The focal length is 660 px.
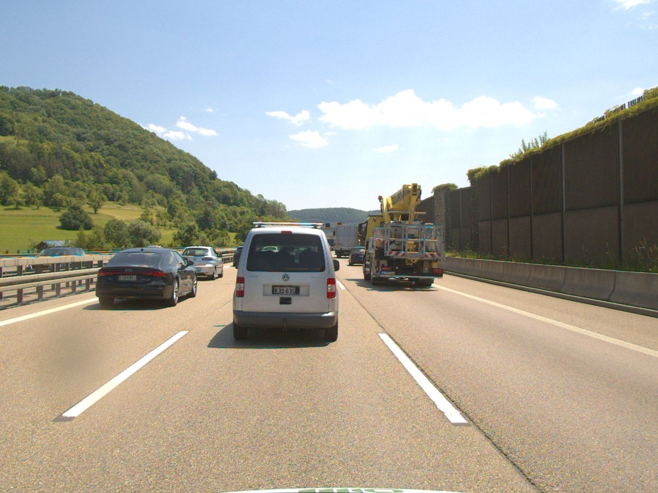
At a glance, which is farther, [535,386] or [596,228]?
[596,228]

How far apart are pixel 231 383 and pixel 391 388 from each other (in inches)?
70.2

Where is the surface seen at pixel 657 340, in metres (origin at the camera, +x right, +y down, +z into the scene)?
(5.56, 1.52, 11.36)

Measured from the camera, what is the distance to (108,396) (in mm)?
6826

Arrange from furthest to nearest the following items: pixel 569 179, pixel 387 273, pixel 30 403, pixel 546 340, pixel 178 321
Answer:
pixel 569 179 > pixel 387 273 > pixel 178 321 > pixel 546 340 > pixel 30 403

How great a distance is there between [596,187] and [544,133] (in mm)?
11265

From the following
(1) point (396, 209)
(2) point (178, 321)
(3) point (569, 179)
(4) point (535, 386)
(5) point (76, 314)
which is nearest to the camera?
(4) point (535, 386)

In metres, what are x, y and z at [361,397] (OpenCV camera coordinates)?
(0.33, 1.48, 6.85)

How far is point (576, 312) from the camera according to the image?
1632cm

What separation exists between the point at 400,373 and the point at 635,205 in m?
16.1

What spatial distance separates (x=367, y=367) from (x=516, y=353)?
254cm

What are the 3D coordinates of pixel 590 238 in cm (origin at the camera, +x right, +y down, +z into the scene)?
(968, -30, 2475)

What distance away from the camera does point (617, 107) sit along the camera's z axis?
22.8 meters

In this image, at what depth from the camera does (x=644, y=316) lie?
15288 millimetres

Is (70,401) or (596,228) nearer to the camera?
(70,401)

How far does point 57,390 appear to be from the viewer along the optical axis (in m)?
7.00

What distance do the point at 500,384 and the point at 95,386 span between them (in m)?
4.50

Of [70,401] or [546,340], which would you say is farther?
[546,340]

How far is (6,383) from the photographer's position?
7.40 m

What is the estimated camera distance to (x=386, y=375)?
26.9 ft

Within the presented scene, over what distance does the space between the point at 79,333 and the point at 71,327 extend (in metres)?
0.89

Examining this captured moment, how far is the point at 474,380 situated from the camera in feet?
25.3

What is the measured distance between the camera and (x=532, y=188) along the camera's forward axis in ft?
102
